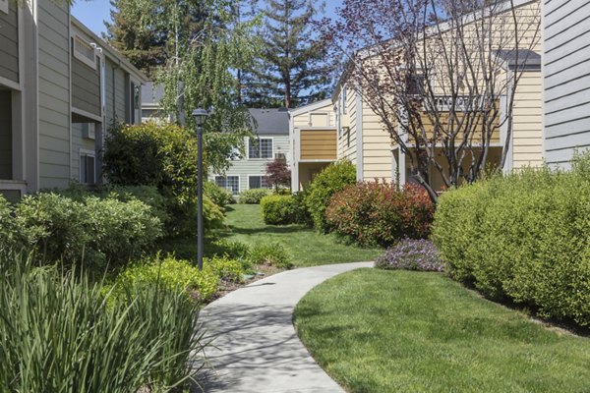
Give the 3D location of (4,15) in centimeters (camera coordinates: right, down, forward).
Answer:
(-432, -270, 888)

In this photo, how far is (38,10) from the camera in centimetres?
976

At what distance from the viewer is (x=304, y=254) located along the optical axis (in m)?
14.3

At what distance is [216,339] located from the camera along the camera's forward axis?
638cm

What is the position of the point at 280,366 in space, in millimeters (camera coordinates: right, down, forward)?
(-130, 1552, 5426)

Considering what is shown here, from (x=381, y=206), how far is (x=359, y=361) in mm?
9663

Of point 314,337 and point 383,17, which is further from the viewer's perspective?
point 383,17

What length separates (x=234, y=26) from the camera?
2202cm

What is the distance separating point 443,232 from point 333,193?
883cm

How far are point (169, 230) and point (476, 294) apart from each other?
7907 mm

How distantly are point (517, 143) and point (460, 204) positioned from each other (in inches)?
339

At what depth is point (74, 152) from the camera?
1605cm

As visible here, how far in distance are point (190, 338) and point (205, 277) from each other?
14.7ft

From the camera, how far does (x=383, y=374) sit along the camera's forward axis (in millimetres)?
5070

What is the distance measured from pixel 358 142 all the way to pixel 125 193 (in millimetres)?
9049

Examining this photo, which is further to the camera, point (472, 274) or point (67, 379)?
point (472, 274)

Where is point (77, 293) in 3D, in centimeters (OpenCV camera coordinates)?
(-132, 59, 362)

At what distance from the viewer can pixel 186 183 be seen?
549 inches

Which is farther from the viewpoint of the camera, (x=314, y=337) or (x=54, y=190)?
(x=54, y=190)

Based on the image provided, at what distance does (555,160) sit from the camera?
31.4 ft

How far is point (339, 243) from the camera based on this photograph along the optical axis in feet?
54.4

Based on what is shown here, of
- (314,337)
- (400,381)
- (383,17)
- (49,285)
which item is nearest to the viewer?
(49,285)

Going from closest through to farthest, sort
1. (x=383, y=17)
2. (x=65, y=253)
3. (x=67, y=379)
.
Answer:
1. (x=67, y=379)
2. (x=65, y=253)
3. (x=383, y=17)
